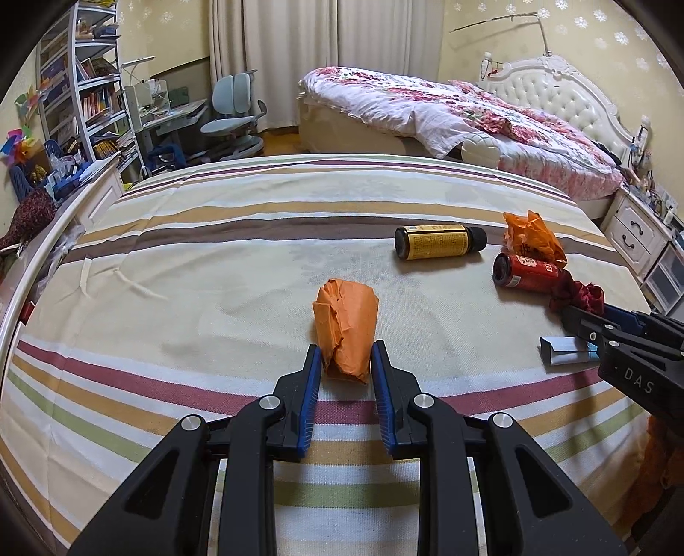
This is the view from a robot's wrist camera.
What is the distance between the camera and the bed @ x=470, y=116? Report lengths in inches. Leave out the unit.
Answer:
21.0
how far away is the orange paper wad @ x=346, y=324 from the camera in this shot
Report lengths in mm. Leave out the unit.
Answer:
119
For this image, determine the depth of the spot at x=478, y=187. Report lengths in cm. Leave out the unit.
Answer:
27.4
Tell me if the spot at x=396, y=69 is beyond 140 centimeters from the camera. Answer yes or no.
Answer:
Yes
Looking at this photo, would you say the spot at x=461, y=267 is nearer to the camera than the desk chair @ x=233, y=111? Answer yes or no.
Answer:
Yes
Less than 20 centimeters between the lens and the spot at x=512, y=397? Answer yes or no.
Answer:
Yes
